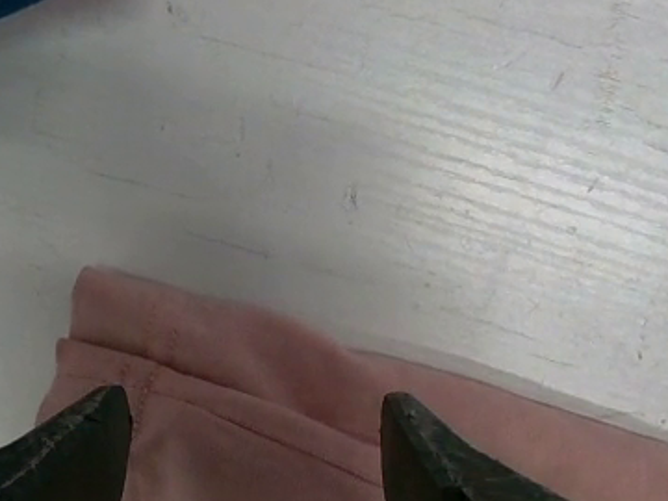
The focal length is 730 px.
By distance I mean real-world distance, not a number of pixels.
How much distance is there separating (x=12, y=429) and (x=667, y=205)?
18.2 cm

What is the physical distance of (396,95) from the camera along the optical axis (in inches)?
7.28

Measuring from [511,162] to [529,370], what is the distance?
5.3cm

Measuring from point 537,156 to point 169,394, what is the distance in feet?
0.350

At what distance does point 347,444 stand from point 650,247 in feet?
0.291

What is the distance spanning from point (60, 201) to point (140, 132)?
28 millimetres

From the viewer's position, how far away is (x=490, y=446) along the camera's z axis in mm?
184

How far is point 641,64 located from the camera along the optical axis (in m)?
0.183

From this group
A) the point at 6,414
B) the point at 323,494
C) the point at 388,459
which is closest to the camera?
the point at 388,459

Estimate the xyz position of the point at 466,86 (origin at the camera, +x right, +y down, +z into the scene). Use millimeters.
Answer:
(32, -39, 184)

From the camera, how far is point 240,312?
186 mm

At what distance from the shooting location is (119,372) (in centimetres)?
17.4

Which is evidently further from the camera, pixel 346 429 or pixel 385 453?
pixel 346 429

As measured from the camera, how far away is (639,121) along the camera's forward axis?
0.602 feet

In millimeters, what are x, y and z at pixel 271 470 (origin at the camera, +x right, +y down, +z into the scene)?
(-15, 53, 172)

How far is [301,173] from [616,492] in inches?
4.43

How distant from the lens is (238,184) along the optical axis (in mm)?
188

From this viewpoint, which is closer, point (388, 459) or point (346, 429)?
point (388, 459)

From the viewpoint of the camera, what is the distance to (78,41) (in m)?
0.186

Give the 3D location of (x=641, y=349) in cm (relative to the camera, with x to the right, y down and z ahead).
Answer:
(7.7, 2.5, 18.7)

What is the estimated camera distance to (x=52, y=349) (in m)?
0.193

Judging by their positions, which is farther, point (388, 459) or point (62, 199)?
point (62, 199)

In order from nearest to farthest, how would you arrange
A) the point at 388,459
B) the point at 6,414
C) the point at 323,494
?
1. the point at 388,459
2. the point at 323,494
3. the point at 6,414
